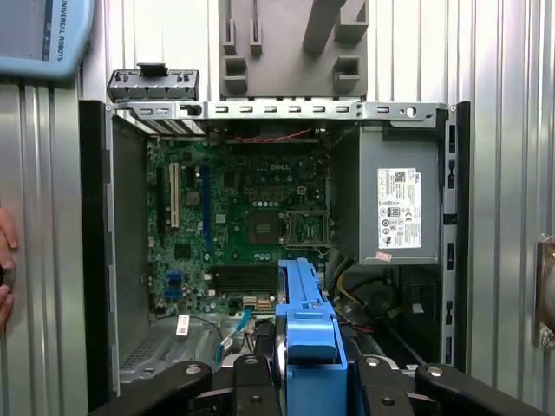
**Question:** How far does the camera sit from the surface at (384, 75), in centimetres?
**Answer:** 48.5 cm

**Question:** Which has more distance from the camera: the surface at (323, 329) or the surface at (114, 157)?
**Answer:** the surface at (114, 157)

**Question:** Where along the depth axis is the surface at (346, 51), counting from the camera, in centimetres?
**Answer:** 47.6 cm

